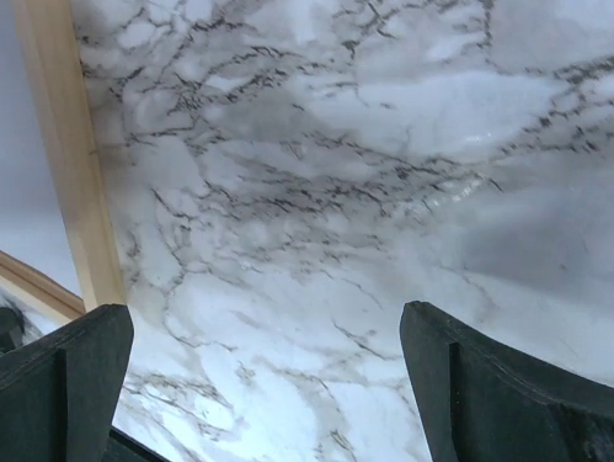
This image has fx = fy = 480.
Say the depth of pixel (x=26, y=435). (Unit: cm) 8.5 centimeters
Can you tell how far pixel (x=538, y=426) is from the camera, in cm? 7.1 centimeters
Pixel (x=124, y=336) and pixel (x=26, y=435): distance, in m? 0.055 meters
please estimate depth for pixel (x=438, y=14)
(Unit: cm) 13.6 centimeters
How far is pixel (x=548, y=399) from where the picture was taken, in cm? 7.4 centimeters
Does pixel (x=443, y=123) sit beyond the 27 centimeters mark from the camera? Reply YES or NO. NO
